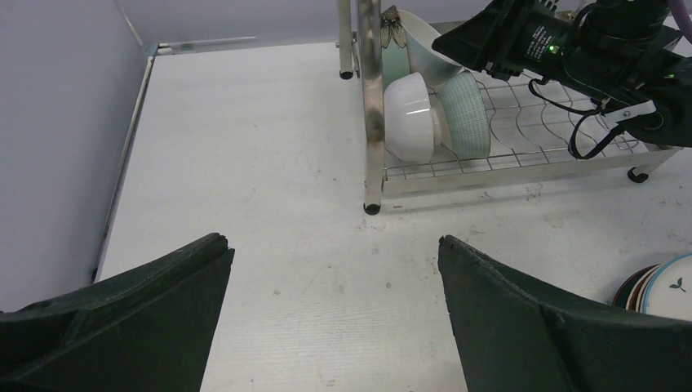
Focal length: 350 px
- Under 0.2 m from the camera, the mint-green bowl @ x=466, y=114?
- no
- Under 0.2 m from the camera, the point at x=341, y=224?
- no
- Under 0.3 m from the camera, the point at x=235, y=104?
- no
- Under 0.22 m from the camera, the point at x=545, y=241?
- no
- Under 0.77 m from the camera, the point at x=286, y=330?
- yes
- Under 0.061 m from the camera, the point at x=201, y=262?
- no
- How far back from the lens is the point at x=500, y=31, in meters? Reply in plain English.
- It's 0.383 m away.
